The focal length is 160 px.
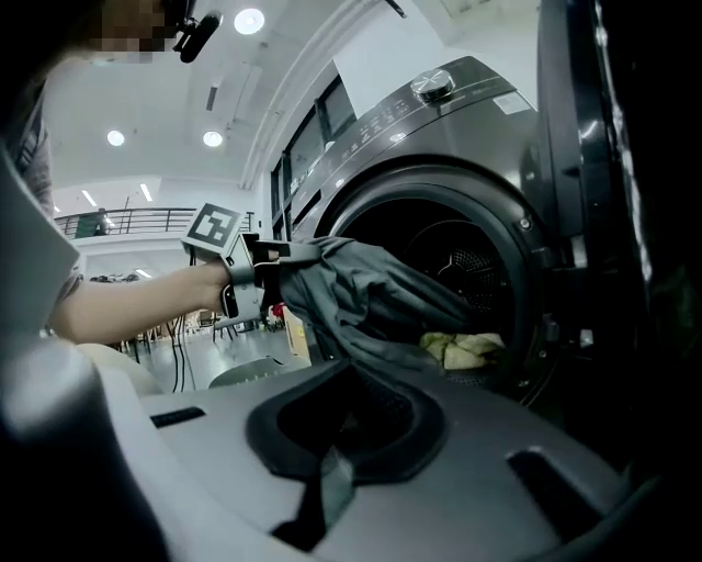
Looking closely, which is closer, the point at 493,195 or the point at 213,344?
the point at 493,195

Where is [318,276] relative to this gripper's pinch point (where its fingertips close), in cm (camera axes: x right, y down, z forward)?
(-3.9, -5.5, 13.3)

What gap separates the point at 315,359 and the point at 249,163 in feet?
20.287

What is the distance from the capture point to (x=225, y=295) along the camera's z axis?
18.1cm

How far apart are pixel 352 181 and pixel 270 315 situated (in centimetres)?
322.7

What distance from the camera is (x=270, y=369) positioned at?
58.4 centimetres

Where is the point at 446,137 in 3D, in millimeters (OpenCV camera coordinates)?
(123, -177, 154)

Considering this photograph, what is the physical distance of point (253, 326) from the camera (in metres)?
3.836

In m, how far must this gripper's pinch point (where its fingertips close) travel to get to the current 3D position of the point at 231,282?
0.169

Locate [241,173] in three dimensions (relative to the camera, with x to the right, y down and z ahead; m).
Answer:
(-3.932, -3.777, 4.803)

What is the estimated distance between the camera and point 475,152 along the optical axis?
13.5 centimetres

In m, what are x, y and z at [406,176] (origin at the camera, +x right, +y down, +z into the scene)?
(0.083, -0.150, 0.215)

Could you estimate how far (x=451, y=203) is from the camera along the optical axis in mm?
179

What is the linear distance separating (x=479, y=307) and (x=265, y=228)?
4848mm

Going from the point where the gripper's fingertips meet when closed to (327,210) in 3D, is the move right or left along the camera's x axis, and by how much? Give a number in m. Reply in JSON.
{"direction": "left", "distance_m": 0.040}

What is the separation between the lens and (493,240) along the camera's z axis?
14.9cm

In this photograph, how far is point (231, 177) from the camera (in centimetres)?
473.1

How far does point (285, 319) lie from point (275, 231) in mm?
3579

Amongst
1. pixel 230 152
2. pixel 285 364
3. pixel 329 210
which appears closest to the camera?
pixel 329 210

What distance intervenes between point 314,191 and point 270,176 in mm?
5778

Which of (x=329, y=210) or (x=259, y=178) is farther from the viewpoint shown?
(x=259, y=178)

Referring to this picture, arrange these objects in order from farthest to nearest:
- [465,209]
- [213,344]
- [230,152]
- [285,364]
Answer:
[230,152]
[213,344]
[285,364]
[465,209]

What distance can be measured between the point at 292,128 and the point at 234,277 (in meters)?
5.039

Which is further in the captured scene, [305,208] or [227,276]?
[305,208]

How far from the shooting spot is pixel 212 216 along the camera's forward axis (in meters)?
0.161

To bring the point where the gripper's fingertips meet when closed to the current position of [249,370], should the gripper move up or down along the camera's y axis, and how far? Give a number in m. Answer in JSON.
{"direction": "down", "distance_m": 0.305}

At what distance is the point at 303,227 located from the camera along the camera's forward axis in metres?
0.414
